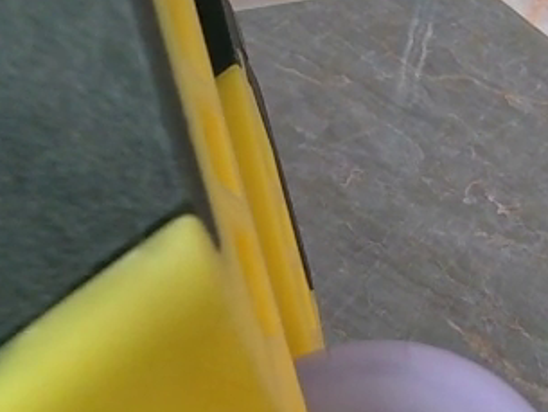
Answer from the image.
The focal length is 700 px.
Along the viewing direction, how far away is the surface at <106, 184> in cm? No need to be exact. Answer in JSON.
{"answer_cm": 5}
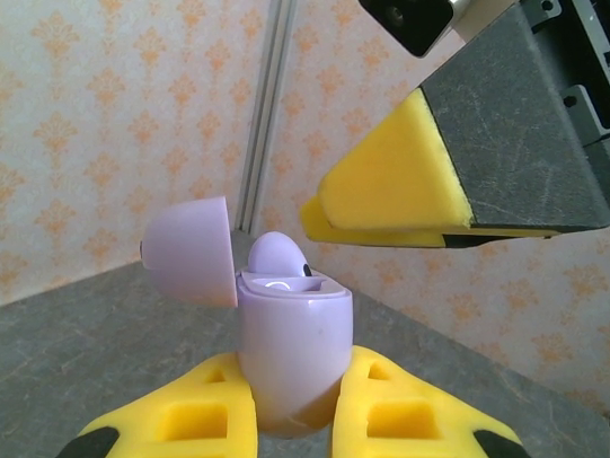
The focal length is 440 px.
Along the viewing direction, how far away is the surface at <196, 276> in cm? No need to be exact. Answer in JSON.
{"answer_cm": 7}
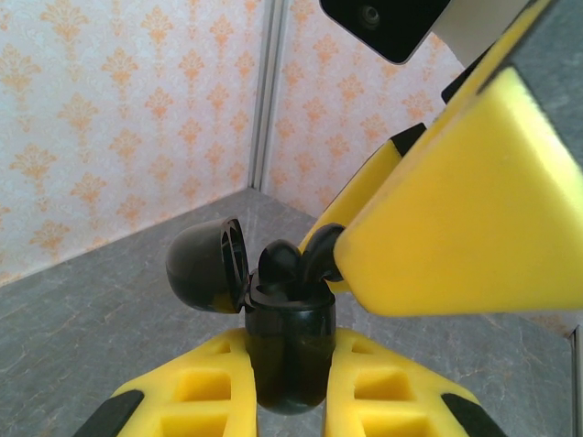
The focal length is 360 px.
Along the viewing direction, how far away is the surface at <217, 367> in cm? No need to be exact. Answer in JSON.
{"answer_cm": 7}
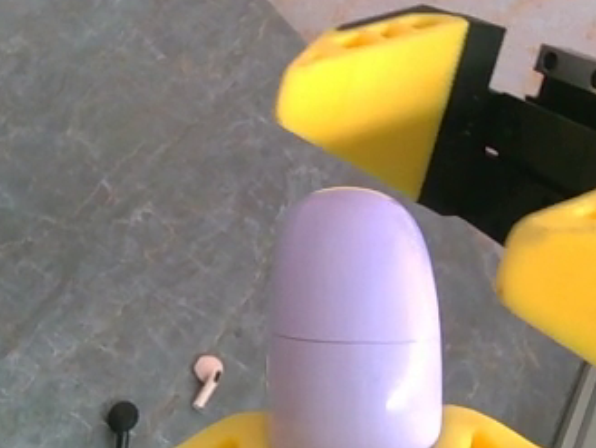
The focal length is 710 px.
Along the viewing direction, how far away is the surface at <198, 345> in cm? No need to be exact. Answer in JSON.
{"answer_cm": 44}
